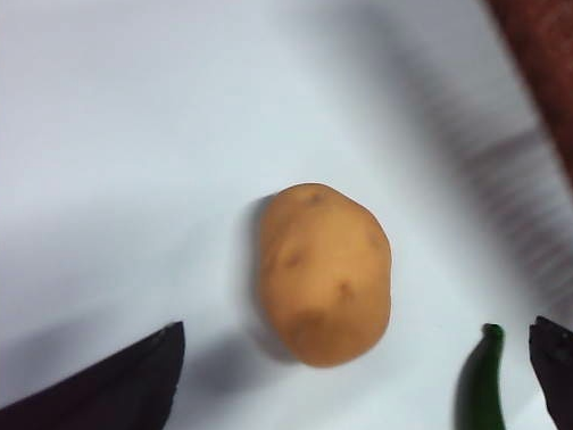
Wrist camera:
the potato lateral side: Left.
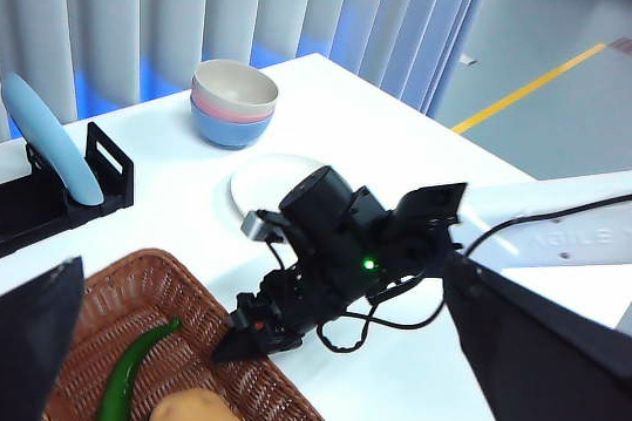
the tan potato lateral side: Left.
